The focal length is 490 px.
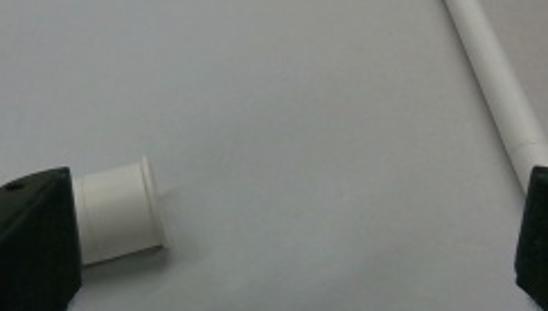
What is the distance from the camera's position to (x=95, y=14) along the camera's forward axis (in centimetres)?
20.7

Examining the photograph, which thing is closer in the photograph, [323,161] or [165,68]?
[323,161]

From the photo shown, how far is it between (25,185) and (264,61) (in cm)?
12.5

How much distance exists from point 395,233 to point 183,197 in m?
0.07

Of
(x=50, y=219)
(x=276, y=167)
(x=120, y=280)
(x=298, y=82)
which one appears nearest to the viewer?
(x=50, y=219)

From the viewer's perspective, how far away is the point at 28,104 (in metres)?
0.17

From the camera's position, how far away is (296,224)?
0.15 m

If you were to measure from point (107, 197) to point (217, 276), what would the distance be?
0.127 feet

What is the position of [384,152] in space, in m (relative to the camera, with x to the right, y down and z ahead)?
(0.038, -0.001, 0.170)

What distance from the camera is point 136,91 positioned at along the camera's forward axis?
0.18 m

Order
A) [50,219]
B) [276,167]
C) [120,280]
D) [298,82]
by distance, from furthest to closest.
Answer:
[298,82], [276,167], [120,280], [50,219]

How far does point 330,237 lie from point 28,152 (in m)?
0.10

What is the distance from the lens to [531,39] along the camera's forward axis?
211mm

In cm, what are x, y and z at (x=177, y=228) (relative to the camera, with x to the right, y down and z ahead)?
(-3.0, 2.2, 14.9)

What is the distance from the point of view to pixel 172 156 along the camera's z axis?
0.17 m

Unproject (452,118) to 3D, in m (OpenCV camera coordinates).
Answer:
(0.065, -0.014, 0.181)

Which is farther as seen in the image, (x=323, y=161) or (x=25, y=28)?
(x=25, y=28)

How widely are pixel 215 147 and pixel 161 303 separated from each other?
56 mm

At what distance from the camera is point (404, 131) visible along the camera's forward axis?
0.18 metres

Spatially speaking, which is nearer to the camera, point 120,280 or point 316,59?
point 120,280

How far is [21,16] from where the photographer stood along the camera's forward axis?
8.01 inches

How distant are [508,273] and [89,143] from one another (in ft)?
0.46

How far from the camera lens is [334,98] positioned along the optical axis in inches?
7.26
